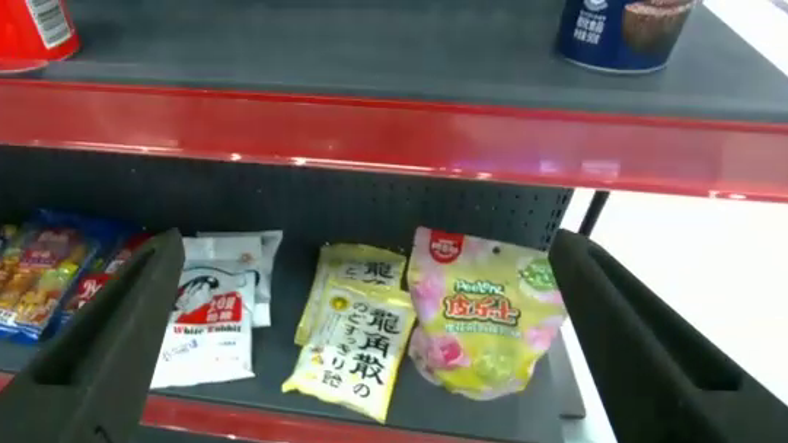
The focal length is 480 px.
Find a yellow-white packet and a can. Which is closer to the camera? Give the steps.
Yellow-white packet: pixel (347, 366), depth ≈ 59.9 cm
Can: pixel (618, 34), depth ≈ 26.5 cm
Depths: 26.5 < 59.9
Closer to the camera: can
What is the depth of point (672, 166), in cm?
25.3
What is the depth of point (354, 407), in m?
0.575
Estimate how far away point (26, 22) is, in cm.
27.3
